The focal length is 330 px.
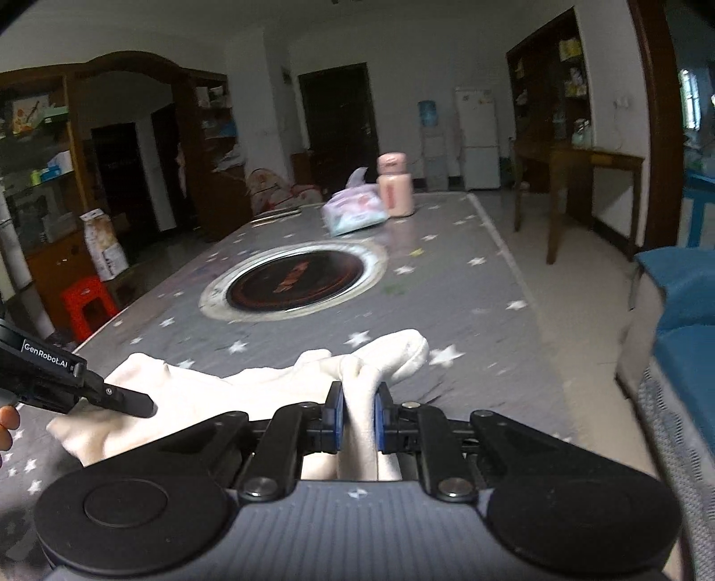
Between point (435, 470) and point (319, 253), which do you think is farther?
point (319, 253)

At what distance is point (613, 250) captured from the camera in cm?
198.6

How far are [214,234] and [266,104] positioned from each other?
178.2cm

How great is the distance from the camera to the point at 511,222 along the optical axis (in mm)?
2752

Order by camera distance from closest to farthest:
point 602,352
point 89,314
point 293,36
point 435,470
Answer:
point 435,470 → point 602,352 → point 89,314 → point 293,36

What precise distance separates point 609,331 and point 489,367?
142.8cm

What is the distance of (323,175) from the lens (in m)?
4.58

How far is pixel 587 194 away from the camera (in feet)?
7.55

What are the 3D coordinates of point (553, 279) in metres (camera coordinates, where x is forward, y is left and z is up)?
(1.746, -1.177, 0.182)

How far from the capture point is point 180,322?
0.45 metres

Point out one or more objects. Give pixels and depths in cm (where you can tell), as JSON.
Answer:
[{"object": "tissue pack", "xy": [355, 212], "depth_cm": 67.8}, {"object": "pink bottle", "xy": [393, 185], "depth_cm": 71.6}, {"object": "red stool", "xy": [77, 300], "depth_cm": 144.1}, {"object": "round black induction hob", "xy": [294, 279], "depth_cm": 53.0}, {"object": "blue sofa", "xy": [683, 294]}]

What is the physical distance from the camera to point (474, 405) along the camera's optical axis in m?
0.24

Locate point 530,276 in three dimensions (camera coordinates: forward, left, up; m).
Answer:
(1.810, -1.045, 0.197)

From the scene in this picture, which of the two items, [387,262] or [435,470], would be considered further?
[387,262]

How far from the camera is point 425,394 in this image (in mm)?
263

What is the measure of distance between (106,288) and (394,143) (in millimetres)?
4051

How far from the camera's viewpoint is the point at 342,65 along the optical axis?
3.81 meters

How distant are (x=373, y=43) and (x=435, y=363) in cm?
499.7
